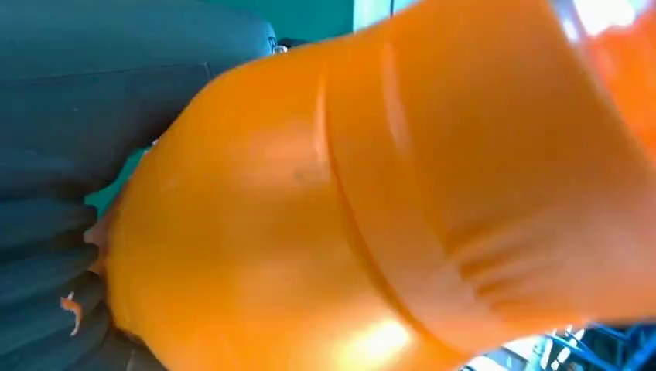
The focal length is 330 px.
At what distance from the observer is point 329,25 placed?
1.729ft

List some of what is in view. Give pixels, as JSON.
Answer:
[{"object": "bottle", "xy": [372, 201]}]
